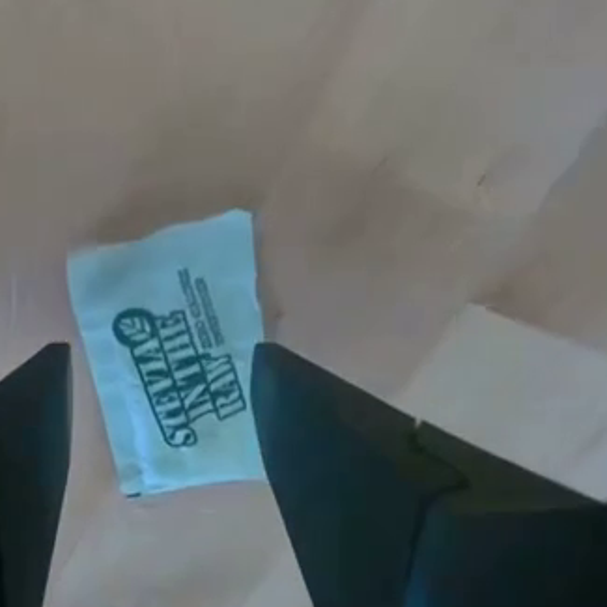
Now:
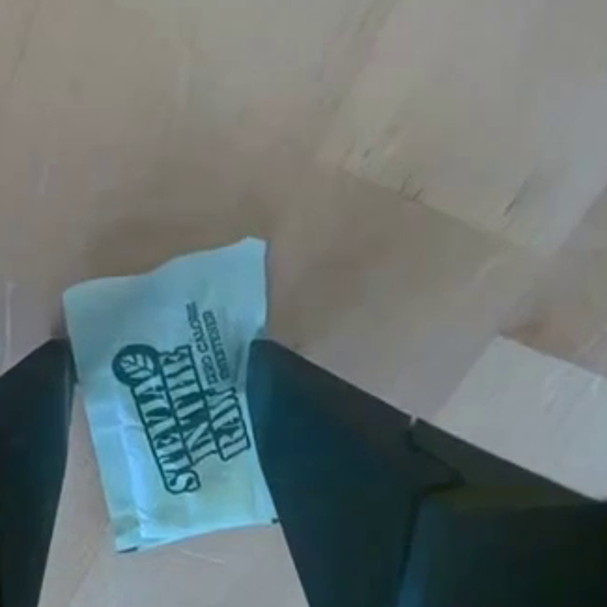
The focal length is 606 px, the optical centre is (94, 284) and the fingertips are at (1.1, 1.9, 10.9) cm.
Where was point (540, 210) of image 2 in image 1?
[507, 186]
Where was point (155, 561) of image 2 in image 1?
[158, 506]
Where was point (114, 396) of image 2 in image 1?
[115, 357]
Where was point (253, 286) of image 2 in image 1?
[242, 256]
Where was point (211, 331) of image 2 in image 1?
[204, 297]
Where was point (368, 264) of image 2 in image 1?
[347, 235]
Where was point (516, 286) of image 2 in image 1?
[485, 259]
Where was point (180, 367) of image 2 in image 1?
[175, 331]
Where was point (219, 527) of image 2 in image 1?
[216, 480]
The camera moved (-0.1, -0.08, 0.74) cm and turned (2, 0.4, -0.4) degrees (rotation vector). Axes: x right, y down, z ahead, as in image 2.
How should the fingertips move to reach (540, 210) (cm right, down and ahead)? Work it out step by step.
Match in image 1: (507, 186)
Lens distortion: small
Without the rotation = (507, 186) rotated by (-2, -0.4, 0.4) degrees = (499, 211)
Parallax in x = 499 - 540 = -41 px
Pixels from centre = 499 - 94 = 405 px
Depth = (focal length * move right - pixels from centre * move ahead) / parallax = (606 * (-0.1) - 405 * 0.74) / (-41) = (-60.6 - 299.7) / (-41) = -360.3 / (-41) = 8.8 cm
Right of the camera = (x - centre x) * depth / focal length = (540 - 94) * 8.8 / 606 = 6.5 cm
Down from the camera = (y - centre y) * depth / focal length = (210 - 284) * 8.8 / 606 = -1.1 cm
From the fingertips = (right, down, depth) - fingertips = (6.5, -1.1, 8.8) - (1.1, 1.9, 10.9) = (5.4, -3.0, -2.1) cm
Between the fingers? no
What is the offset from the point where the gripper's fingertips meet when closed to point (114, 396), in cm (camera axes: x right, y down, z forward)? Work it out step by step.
Match in image 1: (115, 357)
Lens distortion: small, but the point shifts too little to triangulate reliably
Estimated depth ≈ 9.9 cm
Right of the camera = (x - centre x) * depth / focal length = (114 - 94) * 9.9 / 606 = 0.3 cm
Down from the camera = (y - centre y) * depth / focal length = (396 - 284) * 9.9 / 606 = 1.8 cm
From the fingertips = (right, down, depth) - fingertips = (0.3, 1.8, 9.9) - (1.1, 1.9, 10.9) = (-0.8, -0.1, -1.0) cm
Between the fingers? yes
